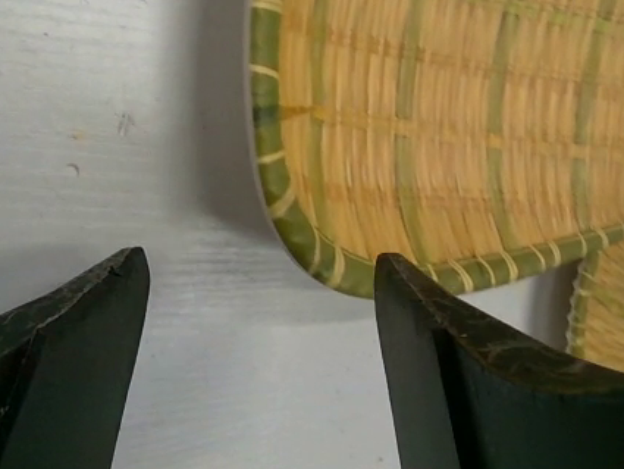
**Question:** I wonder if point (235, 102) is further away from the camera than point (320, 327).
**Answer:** no

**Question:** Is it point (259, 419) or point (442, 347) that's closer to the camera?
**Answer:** point (442, 347)

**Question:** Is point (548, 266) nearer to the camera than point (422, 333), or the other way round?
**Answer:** point (422, 333)

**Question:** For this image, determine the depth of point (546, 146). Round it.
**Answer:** 24cm

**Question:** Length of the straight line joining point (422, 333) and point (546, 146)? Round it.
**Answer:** 17cm

